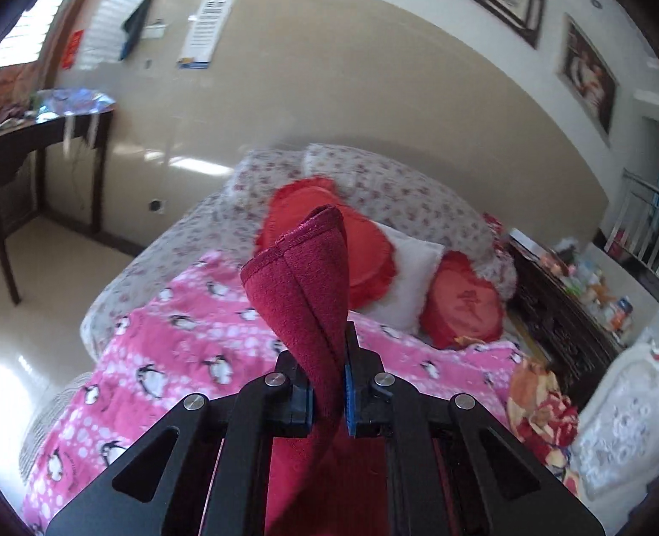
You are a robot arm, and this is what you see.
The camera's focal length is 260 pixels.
How far is the white pillow at (404, 279) from where the picture was taken?
Answer: About 82.7 cm
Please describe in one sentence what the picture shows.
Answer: A black gripper holds up a red cloth in front of a bed with a pink penguin-patterned cover and red and white pillows.
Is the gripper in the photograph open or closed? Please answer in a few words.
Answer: Closed, gripping red cloth
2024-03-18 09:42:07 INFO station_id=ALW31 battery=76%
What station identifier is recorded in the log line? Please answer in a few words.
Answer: ALW31
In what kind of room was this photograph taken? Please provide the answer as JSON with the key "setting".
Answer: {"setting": "bedroom"}
How far is the spot at (304, 287) from where the picture was taken?
Answer: About 8.5 cm
Camera-wise, pixel (234, 248) or the blanket at (181, 351), which is closer?
Answer: The blanket at (181, 351)
